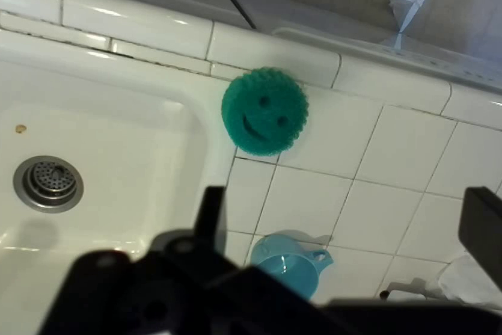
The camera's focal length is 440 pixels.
### Taking the top-left corner as the origin, which would have the maximum y pixel coordinate, the metal drain at pixel (46,178) or the light-blue cup at pixel (294,265)?
the light-blue cup

### If this photo were turned upside down, which would then appear higher in it: the metal drain at pixel (46,178) or the light-blue cup at pixel (294,265)?
the light-blue cup

### Of the metal drain at pixel (46,178) or the handle at pixel (321,259), which one would someone be wrong to call the one on the right in this photo?
the metal drain

### From the camera's viewpoint, should the metal drain at pixel (46,178) be moved left or right to close the sideways gap to the handle at pixel (321,259)?
right

